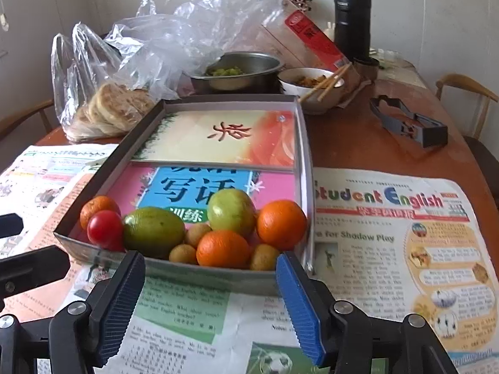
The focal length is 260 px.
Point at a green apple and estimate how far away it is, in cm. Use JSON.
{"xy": [231, 210], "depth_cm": 20.0}
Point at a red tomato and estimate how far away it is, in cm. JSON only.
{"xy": [104, 228], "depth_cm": 18.5}
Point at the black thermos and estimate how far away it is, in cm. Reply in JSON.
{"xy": [351, 12], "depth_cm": 46.7}
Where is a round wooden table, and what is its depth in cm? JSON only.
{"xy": [388, 148], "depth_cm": 31.3}
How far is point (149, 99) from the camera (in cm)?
43.0
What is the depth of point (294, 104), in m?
0.38
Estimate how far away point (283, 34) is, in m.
0.46
